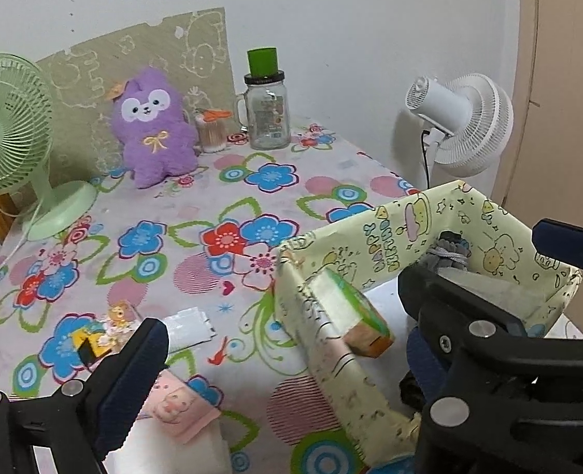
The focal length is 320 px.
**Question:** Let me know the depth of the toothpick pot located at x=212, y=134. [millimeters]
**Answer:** 578 millimeters.

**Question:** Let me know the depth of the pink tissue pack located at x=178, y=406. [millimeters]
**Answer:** 207 millimeters.

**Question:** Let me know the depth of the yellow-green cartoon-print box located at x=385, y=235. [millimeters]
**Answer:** 259 millimeters.

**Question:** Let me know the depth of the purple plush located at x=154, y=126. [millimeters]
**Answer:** 487 millimeters.

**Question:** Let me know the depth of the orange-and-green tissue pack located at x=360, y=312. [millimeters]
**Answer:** 200 millimeters.

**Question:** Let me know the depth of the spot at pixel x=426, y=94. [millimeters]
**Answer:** 634 millimeters.

